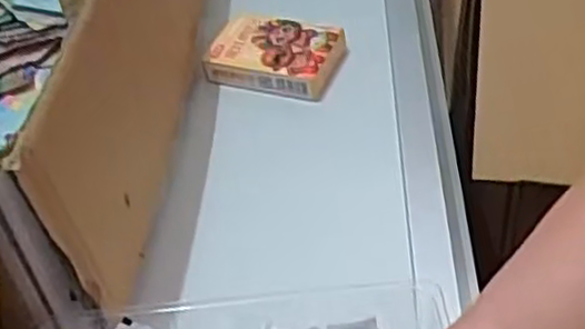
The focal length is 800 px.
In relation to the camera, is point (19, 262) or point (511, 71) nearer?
point (19, 262)

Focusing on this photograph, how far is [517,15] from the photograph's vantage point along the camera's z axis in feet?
1.627

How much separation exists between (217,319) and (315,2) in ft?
0.993

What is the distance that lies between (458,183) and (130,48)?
284 mm

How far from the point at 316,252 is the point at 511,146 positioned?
22.7cm

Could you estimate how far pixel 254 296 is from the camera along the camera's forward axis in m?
0.693

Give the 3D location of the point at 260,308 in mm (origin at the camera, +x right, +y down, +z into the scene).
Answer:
(-27, 124, 695)

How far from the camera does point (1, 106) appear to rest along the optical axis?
54.6cm

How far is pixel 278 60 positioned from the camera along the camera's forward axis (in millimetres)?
587

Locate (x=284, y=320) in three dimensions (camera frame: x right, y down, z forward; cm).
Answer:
(-0.7, 13.6, 70.1)

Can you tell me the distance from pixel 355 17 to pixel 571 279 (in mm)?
452

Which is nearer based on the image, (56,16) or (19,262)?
(19,262)

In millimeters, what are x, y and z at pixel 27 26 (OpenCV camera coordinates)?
(-184, -96, 567)

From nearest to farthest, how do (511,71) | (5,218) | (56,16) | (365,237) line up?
(5,218) < (511,71) < (56,16) < (365,237)

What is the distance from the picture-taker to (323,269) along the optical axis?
27.34 inches

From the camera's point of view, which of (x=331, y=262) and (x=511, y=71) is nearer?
(x=511, y=71)

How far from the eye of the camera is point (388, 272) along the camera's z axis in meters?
0.705

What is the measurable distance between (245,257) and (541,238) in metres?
0.385

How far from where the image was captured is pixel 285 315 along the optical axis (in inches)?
27.51

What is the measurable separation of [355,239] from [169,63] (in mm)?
242

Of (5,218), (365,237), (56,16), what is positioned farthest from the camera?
(365,237)

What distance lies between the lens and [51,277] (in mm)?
397

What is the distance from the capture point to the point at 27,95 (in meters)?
0.550
